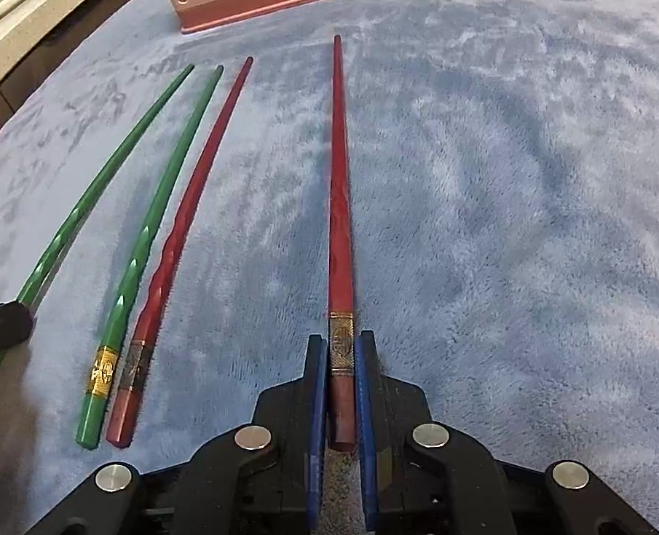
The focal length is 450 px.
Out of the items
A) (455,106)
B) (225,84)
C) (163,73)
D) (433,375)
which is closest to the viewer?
(433,375)

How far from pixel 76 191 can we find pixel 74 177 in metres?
0.018

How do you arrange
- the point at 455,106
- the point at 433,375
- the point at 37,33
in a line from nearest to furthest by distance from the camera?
the point at 433,375
the point at 455,106
the point at 37,33

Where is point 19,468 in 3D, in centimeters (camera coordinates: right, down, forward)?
(-12.8, 8.5, 14.0)

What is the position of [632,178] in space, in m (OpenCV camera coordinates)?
(0.114, -0.032, 0.140)

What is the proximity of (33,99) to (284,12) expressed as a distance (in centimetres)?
29.0

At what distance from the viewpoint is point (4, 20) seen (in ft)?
1.559

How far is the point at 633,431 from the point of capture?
0.318 feet

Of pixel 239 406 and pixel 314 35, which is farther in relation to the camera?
pixel 314 35

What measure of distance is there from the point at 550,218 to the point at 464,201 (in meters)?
0.032

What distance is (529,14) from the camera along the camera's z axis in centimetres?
22.2

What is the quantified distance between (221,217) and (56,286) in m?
0.095

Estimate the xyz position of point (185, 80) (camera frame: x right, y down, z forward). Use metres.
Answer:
(-0.099, -0.125, 0.277)

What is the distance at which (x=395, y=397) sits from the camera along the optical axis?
9.4 cm

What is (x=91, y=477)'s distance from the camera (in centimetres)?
6.6

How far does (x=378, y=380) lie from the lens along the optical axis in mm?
101

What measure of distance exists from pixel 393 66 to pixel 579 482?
0.212 meters

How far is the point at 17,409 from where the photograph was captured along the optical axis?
15.7 centimetres

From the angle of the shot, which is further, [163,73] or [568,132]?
[163,73]

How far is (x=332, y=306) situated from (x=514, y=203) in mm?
74

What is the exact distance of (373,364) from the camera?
0.107m

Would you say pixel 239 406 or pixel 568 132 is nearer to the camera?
pixel 239 406

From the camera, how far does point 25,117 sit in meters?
0.351
